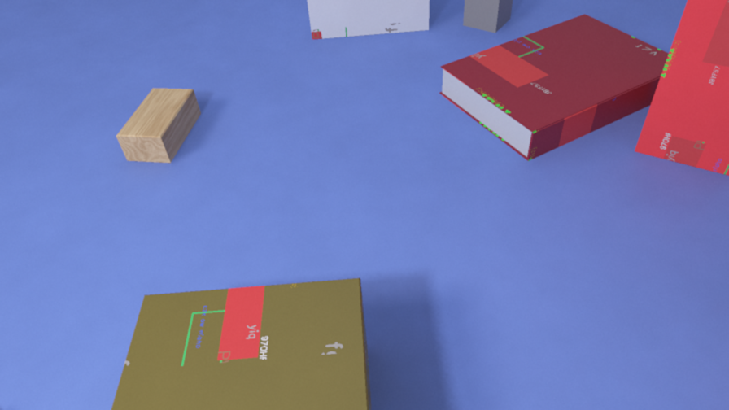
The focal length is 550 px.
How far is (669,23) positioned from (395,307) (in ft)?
1.56

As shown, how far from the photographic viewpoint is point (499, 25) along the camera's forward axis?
1.989 feet

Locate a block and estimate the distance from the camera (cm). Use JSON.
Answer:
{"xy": [159, 125], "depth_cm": 46.3}

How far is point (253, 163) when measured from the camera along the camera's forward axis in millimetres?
465

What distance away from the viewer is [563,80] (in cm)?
47.6

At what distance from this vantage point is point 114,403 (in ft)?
0.79

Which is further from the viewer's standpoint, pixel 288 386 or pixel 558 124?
pixel 558 124

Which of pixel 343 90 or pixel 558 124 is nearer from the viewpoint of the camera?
pixel 558 124

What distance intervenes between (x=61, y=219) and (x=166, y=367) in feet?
0.77

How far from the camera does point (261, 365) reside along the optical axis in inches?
9.85

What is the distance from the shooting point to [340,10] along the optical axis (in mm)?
597

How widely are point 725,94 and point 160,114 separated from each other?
0.44 meters

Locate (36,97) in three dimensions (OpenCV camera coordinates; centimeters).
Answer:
(-33.5, -11.0, 56.3)

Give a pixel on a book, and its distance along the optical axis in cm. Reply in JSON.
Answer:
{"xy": [555, 84], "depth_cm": 47.3}

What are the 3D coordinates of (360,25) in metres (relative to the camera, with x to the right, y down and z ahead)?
(-0.004, -0.198, 0.610)

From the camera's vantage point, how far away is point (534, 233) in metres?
0.39

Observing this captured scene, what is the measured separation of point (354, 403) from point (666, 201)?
29.5 centimetres

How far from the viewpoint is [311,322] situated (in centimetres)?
26.6

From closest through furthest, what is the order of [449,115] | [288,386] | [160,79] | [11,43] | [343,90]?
[288,386]
[449,115]
[343,90]
[160,79]
[11,43]
